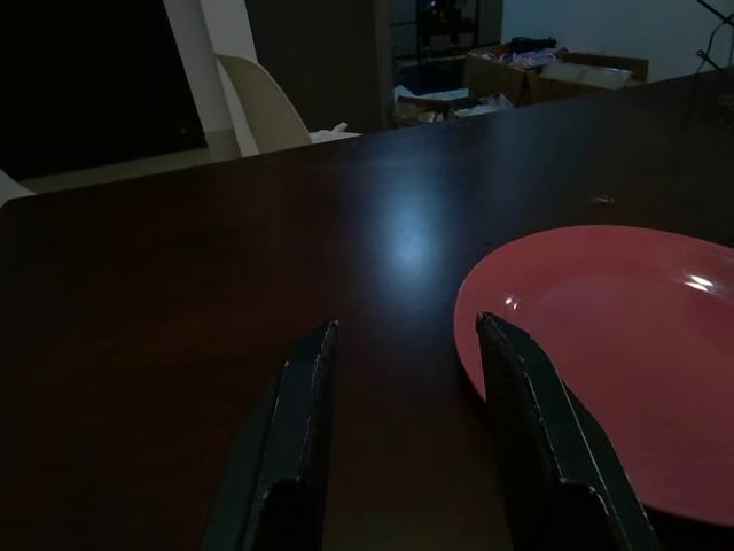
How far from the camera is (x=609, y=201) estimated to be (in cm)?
38.4

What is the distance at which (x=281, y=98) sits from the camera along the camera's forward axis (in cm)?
94.5

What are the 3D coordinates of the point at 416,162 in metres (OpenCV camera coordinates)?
(0.048, -0.119, 0.489)

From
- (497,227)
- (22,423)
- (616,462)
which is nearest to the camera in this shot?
(616,462)

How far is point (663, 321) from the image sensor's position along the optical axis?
27.2cm

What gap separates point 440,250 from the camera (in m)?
0.345

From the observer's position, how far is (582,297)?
0.963 ft

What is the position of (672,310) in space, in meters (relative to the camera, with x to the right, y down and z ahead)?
(0.179, 0.019, 0.278)

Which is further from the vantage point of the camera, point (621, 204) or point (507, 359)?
point (621, 204)

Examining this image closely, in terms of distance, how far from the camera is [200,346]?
0.285m

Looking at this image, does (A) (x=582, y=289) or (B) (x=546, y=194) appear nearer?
(A) (x=582, y=289)

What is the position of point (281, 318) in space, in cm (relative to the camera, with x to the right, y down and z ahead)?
(-5.6, 2.6, 29.8)

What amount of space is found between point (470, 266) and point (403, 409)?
5.03 inches

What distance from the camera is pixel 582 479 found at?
6.6cm

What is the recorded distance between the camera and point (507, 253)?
12.44 inches

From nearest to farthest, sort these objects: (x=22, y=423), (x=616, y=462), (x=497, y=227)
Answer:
1. (x=616, y=462)
2. (x=22, y=423)
3. (x=497, y=227)

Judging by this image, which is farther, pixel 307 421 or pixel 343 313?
pixel 343 313

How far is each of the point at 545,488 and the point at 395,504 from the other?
0.455 ft

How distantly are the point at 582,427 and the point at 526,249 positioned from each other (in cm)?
26.1

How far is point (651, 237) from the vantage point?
31.5 cm

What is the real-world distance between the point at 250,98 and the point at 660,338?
3.188 feet

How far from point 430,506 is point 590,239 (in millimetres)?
220
